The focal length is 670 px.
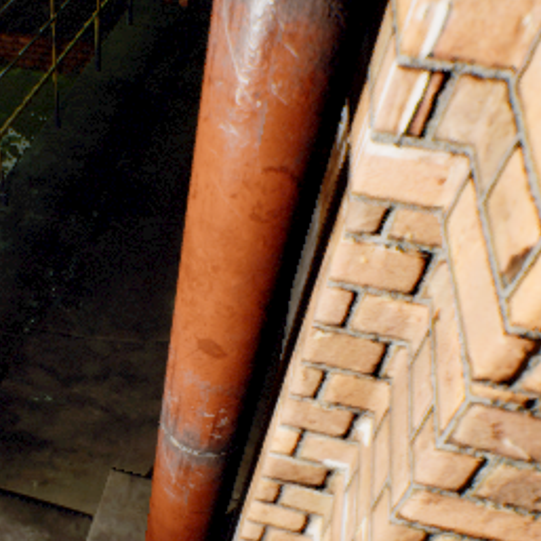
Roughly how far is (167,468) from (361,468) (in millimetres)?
541

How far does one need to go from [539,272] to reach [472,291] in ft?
0.48

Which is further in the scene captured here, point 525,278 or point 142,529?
point 142,529

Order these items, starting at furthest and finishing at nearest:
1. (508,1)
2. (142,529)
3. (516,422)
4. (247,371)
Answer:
1. (142,529)
2. (247,371)
3. (516,422)
4. (508,1)

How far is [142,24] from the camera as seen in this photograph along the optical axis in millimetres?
8074

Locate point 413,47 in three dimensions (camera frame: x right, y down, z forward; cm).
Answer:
(15, -24, 86)

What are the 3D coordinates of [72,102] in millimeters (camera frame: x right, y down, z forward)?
(-1902, -1573, 6435)

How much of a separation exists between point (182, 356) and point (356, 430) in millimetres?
371

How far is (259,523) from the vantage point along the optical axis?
1.59 m

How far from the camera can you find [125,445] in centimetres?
326

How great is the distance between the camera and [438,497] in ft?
3.23

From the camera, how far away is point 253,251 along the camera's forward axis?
1.18 m

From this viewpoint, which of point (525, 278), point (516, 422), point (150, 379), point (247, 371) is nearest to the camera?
point (525, 278)

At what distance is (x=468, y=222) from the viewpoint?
0.91 m

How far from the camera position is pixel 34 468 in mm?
3135

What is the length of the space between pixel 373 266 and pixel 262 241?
18 centimetres

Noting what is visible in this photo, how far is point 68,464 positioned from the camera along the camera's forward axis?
317cm

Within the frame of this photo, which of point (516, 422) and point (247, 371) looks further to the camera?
point (247, 371)

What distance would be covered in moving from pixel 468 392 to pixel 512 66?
0.37m

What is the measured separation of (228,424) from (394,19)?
86cm

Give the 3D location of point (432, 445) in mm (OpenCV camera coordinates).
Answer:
(204, 236, 934)

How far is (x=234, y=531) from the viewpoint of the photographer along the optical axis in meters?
1.93

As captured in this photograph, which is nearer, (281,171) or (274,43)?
(274,43)
